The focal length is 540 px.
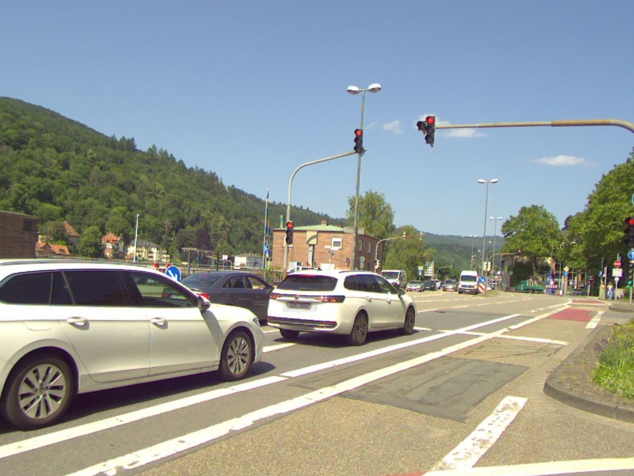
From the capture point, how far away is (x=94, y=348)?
5.04 metres

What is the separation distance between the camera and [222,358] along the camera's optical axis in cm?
662

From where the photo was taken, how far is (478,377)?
7.80m

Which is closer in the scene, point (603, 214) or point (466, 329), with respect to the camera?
point (466, 329)

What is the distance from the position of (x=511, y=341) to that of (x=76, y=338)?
32.3 ft

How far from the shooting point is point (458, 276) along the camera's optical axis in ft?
206

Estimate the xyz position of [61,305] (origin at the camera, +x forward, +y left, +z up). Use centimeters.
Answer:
(485, 242, -60)

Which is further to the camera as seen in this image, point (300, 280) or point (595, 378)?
point (300, 280)

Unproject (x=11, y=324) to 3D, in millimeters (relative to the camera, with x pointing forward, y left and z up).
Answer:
(4347, 2616, -707)

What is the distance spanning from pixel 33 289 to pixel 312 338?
7220 millimetres

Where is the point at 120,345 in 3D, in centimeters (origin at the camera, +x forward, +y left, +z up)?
(535, 202, -106)

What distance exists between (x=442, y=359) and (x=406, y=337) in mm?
2957

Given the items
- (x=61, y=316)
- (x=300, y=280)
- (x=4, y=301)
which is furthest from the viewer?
(x=300, y=280)

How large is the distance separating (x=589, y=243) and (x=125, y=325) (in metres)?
75.7

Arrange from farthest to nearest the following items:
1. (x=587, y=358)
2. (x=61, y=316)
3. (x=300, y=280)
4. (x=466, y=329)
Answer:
(x=466, y=329)
(x=300, y=280)
(x=587, y=358)
(x=61, y=316)

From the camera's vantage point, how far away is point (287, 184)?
21488mm

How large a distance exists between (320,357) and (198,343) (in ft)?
9.97

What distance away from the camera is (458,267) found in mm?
64351

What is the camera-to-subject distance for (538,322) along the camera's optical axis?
682 inches

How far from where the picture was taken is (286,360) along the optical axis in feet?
27.0

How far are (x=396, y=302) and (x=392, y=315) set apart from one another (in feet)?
1.13

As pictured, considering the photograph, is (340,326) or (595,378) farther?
(340,326)

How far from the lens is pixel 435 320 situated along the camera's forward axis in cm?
1651
